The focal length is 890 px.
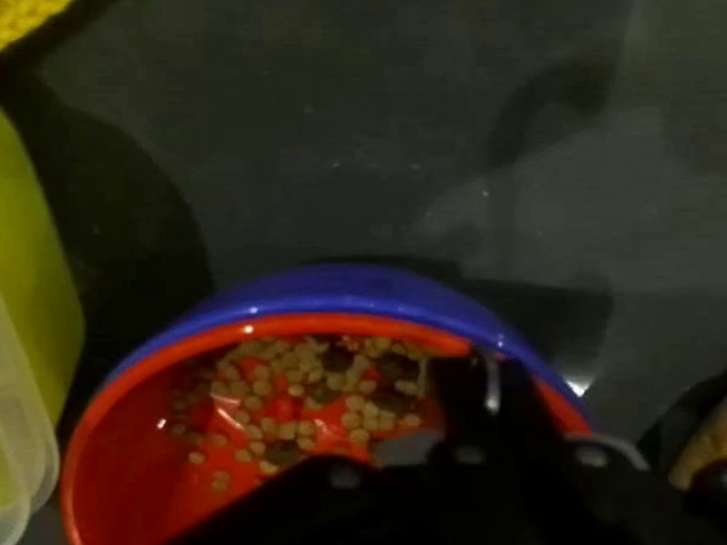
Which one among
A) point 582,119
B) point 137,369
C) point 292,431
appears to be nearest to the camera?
point 137,369

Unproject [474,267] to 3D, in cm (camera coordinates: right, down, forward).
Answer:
(2.9, -0.1, 24.0)

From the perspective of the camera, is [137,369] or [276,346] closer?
[137,369]

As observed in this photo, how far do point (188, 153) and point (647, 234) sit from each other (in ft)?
0.389

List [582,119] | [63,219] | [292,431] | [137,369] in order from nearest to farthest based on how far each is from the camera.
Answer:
[137,369], [582,119], [63,219], [292,431]

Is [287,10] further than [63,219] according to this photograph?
No

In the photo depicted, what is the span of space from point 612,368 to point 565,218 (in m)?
0.054

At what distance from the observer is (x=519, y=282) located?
0.794 ft

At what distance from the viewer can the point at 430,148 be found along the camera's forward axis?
0.220m

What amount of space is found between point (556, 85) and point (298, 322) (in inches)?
3.31

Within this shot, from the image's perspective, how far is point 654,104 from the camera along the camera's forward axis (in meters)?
0.212

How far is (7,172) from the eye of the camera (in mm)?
194

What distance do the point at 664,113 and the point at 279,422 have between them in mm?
131

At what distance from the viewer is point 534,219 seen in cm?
23.1

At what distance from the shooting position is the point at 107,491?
0.231 metres

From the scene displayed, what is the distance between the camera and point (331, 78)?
0.693ft

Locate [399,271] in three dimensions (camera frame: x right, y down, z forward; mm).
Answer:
(9, 0, 229)

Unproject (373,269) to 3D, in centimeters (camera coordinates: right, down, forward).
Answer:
(0.2, -0.1, 22.7)

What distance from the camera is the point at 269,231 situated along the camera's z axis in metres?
0.236

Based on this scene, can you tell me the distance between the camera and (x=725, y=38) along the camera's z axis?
0.203m

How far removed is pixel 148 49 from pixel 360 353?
95 millimetres

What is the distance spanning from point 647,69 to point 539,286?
0.207 ft

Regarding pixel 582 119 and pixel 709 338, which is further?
pixel 709 338
